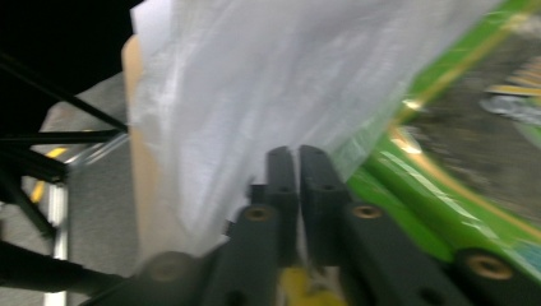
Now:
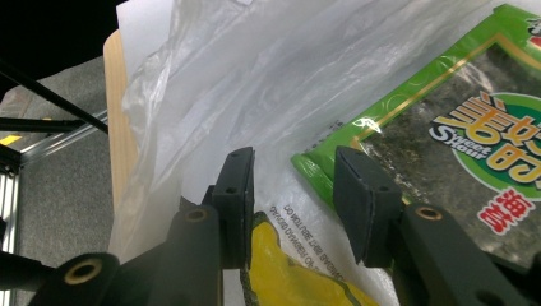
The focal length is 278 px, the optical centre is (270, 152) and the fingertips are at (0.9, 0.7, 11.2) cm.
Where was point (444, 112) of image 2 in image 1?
[498, 79]
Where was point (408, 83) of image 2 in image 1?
[453, 49]
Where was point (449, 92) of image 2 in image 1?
[505, 54]
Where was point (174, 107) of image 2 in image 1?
[193, 110]
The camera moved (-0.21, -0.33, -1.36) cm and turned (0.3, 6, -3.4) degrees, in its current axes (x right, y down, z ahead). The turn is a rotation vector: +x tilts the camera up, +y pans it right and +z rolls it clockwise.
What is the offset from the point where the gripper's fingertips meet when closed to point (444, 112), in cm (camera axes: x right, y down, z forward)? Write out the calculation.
Match in image 1: (498, 79)
Lens distortion: small
With the camera's turn undone = (498, 79) rotated by (-0.3, -6, 3.4) degrees = (456, 98)
Shift in y = 98 - 112 = -14 px
Pixels from centre = 98 - 152 = -54 px
Depth = (focal length · move down - pixels from centre · move ahead) / shift = (278 · (-0.33) - (-54) · (-1.36)) / (-14) = (-91.74 - 73.44) / (-14) = -165.18 / (-14) = 11.8 cm
Right of the camera = (x - centre x) · depth / focal length = (444 - 270) · 11.8 / 278 = 7.4 cm
Down from the camera = (y - centre y) · depth / focal length = (112 - 152) · 11.8 / 278 = -1.7 cm
From the fingertips = (right, down, depth) - fingertips = (7.4, -1.7, 11.8) - (0.9, 0.7, 11.2) = (6.5, -2.4, 0.6) cm
Between the fingers? no
